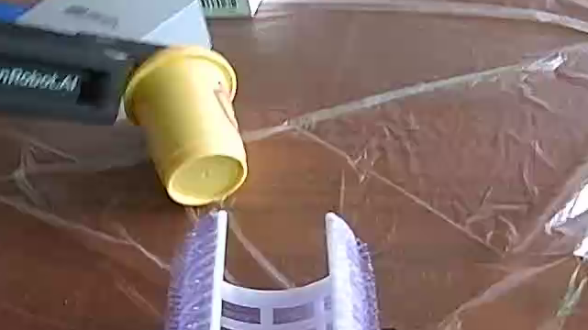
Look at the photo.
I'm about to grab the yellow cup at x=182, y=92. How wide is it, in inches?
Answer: Approximately 1.1 inches.
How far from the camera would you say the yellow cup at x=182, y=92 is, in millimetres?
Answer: 161 millimetres from the camera.
